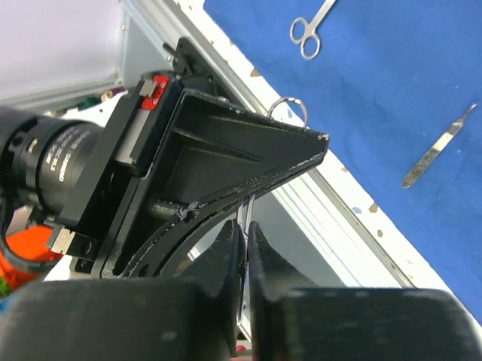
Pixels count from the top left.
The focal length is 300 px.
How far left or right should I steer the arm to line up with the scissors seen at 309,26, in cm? right: 7.4
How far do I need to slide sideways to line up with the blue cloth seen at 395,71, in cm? right: 15.3
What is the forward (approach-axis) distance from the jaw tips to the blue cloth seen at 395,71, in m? 0.198
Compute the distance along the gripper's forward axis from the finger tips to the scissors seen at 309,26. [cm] 28.1
